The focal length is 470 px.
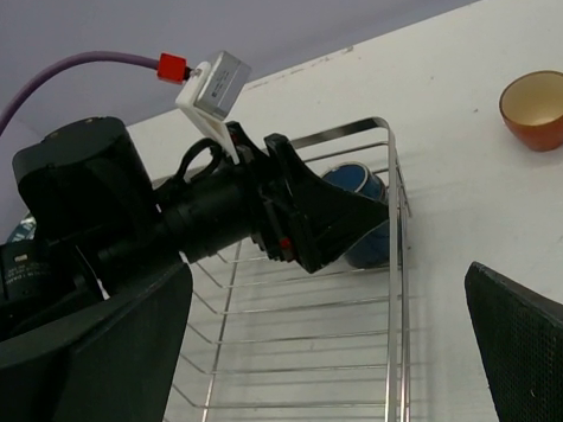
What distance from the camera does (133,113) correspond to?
2.980 feet

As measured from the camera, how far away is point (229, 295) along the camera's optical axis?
1.734ft

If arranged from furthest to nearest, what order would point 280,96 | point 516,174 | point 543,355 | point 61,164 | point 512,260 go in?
point 280,96
point 516,174
point 512,260
point 61,164
point 543,355

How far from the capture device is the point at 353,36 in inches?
26.81

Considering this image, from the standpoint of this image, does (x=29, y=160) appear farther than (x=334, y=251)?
No

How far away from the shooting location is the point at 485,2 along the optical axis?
0.560 m

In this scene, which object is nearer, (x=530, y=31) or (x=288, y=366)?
(x=288, y=366)

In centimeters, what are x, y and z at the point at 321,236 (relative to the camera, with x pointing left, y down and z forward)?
(-2.9, 1.8, 33.4)

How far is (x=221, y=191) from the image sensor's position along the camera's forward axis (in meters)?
0.326

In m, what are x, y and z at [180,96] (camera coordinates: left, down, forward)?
(0.066, -0.076, 0.315)

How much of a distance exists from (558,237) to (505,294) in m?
0.310

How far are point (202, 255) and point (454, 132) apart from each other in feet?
0.989

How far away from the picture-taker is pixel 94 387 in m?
0.093

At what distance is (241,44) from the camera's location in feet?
2.398

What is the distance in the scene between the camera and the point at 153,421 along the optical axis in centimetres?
12.2

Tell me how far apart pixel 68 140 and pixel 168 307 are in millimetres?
196

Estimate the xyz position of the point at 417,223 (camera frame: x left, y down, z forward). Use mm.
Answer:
(-134, 12, 447)

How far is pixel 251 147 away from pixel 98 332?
0.240m

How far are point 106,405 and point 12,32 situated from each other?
2.824 feet

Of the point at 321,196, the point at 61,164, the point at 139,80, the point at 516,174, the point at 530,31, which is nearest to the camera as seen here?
the point at 61,164

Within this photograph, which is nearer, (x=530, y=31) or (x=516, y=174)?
(x=516, y=174)

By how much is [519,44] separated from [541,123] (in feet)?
0.541

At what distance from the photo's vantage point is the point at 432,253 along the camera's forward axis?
1.385 ft
